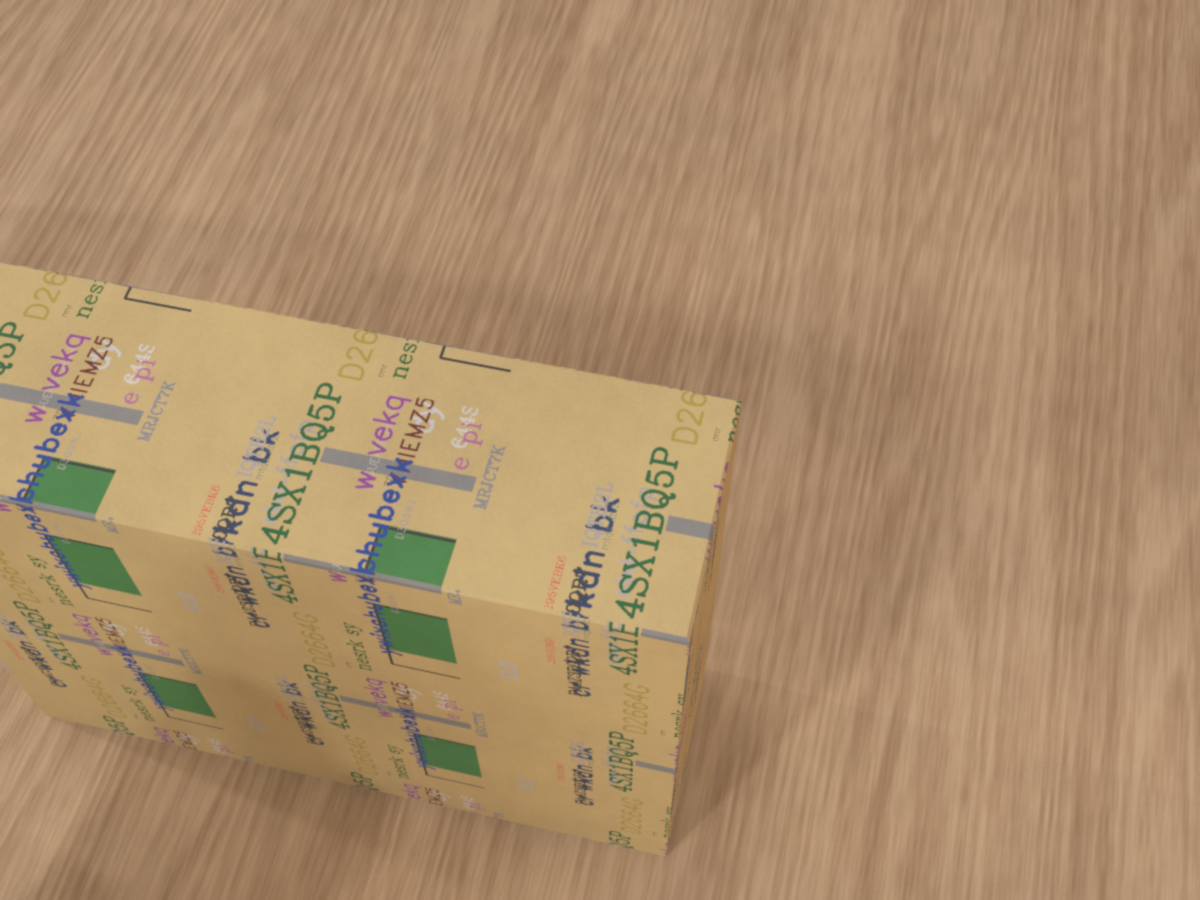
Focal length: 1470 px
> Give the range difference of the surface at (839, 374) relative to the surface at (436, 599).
~21cm
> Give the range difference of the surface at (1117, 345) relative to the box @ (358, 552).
~22cm
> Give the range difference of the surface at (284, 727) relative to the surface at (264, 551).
~10cm
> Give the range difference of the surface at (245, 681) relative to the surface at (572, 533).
~7cm
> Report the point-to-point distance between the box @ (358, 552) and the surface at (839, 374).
~26cm
